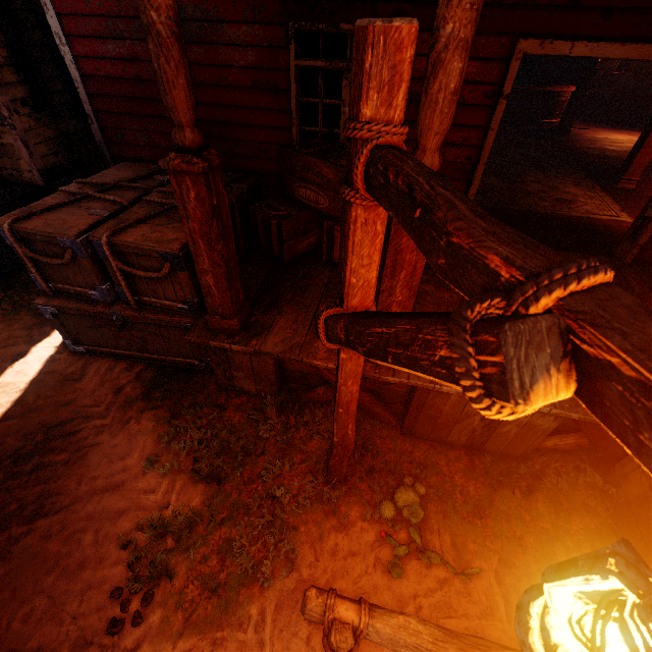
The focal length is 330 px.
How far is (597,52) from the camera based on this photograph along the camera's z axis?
331cm

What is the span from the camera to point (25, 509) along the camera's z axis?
9.95ft

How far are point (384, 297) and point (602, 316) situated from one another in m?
2.17

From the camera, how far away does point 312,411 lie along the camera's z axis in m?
3.74

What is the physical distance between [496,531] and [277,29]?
19.3ft

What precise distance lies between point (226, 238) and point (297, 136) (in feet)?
8.72

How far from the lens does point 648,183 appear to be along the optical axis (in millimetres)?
7117

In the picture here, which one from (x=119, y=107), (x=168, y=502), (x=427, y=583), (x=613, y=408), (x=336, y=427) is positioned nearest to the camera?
(x=613, y=408)

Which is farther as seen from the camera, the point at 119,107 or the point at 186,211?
the point at 119,107

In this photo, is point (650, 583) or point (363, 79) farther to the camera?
point (363, 79)

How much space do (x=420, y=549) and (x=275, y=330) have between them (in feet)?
7.75

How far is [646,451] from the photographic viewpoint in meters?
0.46

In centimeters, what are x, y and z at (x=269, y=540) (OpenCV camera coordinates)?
(-50, 188, 286)

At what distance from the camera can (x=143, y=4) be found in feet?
5.84

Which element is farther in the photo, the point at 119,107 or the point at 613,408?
the point at 119,107

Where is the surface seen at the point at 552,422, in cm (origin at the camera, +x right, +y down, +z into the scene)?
(207, 88, 298)

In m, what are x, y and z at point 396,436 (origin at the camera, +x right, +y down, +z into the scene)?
(0.79, 1.24, 3.65)

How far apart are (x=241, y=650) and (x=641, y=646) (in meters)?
2.88

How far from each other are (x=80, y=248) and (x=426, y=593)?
4.49 m

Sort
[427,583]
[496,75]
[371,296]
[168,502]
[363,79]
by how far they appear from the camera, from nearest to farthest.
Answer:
[363,79], [371,296], [427,583], [168,502], [496,75]

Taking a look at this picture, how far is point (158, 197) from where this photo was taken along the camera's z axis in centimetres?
386

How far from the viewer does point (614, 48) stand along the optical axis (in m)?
3.26

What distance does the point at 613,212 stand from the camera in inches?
232
